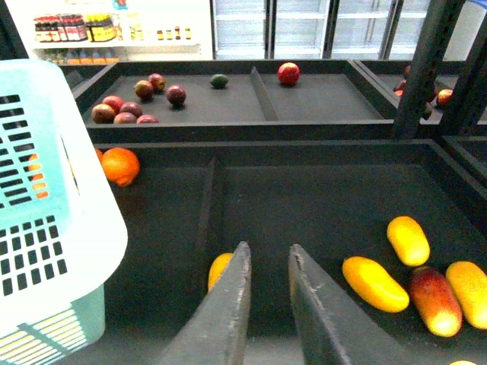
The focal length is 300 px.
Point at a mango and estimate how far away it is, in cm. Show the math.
Position in the image: (367, 277)
Edges: (361, 297), (387, 272)
Size in the image = sqrt((387 - 361)^2 + (297 - 272)^2) = 36 px
Real size ≈ 6.1 cm
Depth = focal length * real size / size in the image = 300 * 6.1 / 36 = 50.8 cm
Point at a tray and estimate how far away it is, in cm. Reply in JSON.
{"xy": [362, 104], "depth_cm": 123.7}
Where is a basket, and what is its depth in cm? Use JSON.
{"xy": [63, 231], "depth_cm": 40.3}
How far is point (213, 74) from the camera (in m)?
1.547
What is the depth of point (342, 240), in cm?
63.9
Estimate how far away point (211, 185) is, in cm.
73.6
